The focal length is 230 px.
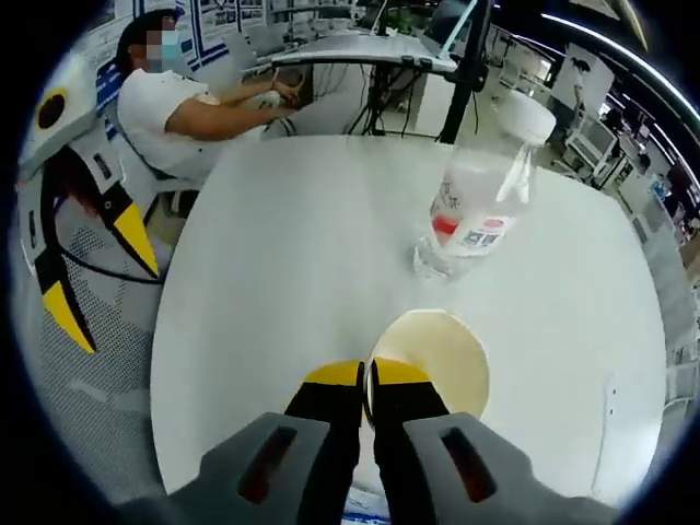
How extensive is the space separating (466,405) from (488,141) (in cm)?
14.2

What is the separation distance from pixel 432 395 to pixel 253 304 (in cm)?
17.4

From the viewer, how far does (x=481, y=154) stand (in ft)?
0.360

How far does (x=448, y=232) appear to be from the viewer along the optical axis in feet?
0.482

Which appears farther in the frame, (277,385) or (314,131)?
(314,131)

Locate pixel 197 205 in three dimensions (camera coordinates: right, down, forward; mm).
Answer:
(-216, -68, 246)

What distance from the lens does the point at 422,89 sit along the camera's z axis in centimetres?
132.5

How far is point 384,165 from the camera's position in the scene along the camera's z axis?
11.83 inches

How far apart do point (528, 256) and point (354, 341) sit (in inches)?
9.51

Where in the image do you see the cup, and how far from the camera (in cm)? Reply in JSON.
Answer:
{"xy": [443, 357], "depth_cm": 11.2}

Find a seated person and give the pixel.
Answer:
(163, 109)

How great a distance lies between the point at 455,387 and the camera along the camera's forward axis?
10.1cm

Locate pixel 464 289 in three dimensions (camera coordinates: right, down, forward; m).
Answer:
(0.104, 0.033, 0.214)

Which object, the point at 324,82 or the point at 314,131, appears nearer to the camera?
the point at 314,131

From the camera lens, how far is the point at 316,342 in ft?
0.588

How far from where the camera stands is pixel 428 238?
0.182m

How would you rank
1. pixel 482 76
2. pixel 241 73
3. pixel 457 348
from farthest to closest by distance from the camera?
pixel 241 73
pixel 482 76
pixel 457 348

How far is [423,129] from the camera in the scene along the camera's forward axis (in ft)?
5.357

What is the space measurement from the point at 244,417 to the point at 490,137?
26.4cm

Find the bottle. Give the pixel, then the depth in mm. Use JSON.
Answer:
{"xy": [475, 208], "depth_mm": 121}
